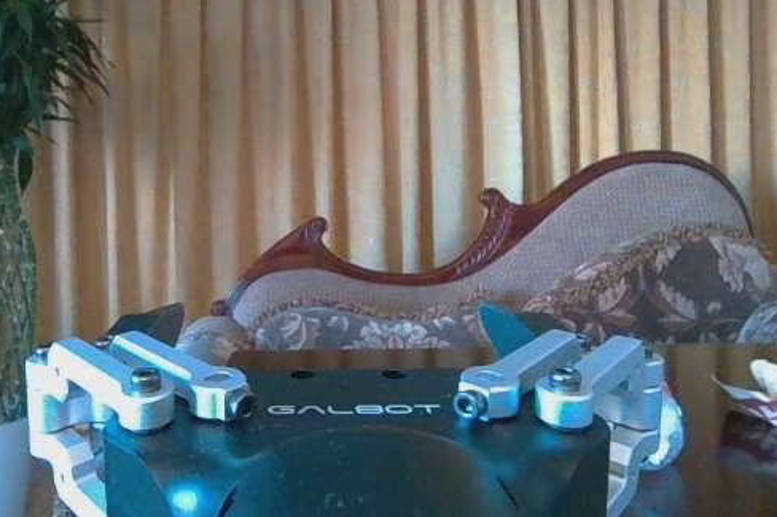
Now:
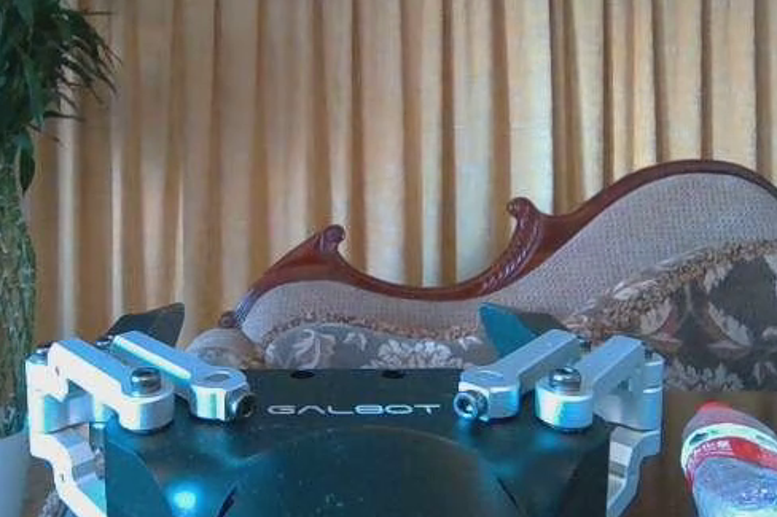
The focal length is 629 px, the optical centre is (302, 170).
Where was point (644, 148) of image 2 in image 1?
[607, 140]
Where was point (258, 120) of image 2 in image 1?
[244, 119]
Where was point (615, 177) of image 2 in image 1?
[580, 167]
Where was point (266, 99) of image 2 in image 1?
[251, 99]
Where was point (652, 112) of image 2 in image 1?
[615, 106]
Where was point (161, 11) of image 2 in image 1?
[149, 16]
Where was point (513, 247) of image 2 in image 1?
[484, 234]
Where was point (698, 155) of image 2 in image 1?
[657, 146]
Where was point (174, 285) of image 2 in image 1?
[167, 277]
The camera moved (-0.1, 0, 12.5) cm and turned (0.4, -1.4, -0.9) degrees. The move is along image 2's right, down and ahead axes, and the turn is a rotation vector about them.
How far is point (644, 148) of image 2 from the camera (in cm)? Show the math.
Same point in image 1: (607, 140)
Lens distortion: small
Corrected for the turn = (607, 140) rotated by (-0.4, 1.4, 0.9) degrees = (627, 149)
Disparity in x = 627 - 644 = -17 px
Pixels from centre = 627 - 302 = 325 px
Depth = (focal length * move right - pixels from centre * move ahead) / disparity = (629 * (-0.1) - 325 * 12.5) / (-17) = (-62.9 - 4062.5) / (-17) = -4125.4 / (-17) = 242.7 cm
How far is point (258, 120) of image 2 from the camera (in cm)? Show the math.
Same point in image 1: (244, 119)
Lens distortion: small
Corrected for the turn = (244, 119) rotated by (-0.4, 1.4, 0.9) degrees = (260, 123)
Disparity in y = 123 - 120 = 3 px, too small to triangulate
Estimated depth ≈ 242.8 cm
